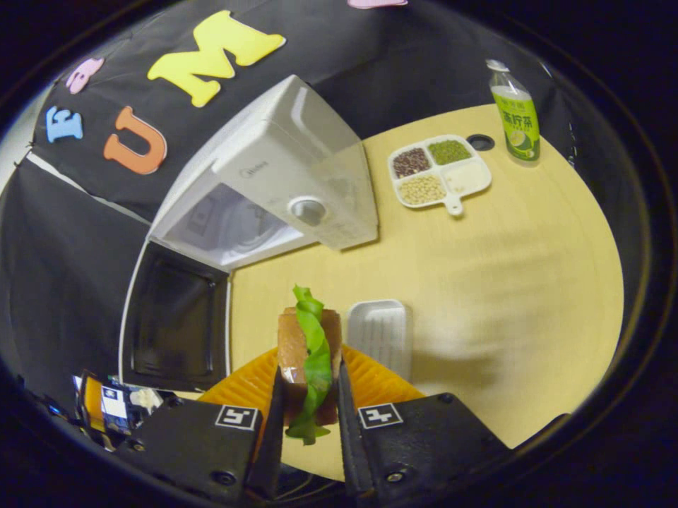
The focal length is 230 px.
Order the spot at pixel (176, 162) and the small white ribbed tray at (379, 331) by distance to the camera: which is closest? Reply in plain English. The small white ribbed tray at (379, 331), I think.
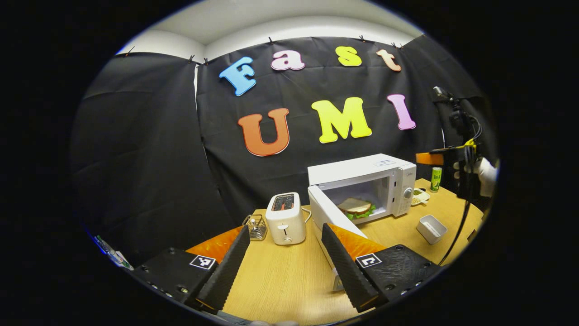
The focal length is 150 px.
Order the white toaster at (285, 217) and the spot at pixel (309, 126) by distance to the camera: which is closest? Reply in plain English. The white toaster at (285, 217), I think.
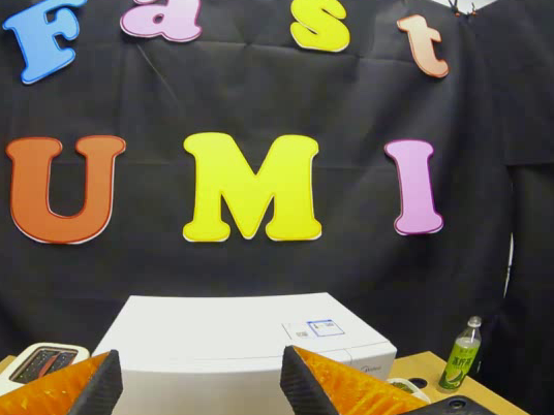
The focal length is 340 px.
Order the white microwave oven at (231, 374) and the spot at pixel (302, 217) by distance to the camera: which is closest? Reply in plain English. The white microwave oven at (231, 374), I think.
